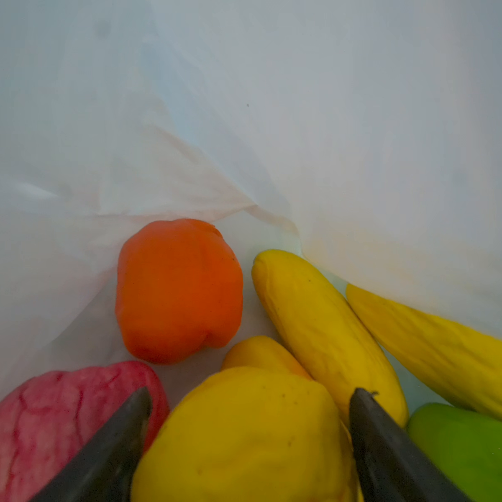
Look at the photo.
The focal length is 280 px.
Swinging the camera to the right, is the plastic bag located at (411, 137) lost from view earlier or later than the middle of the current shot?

Later.

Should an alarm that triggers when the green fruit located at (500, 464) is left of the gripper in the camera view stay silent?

Yes.

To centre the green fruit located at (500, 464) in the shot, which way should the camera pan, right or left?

Right.

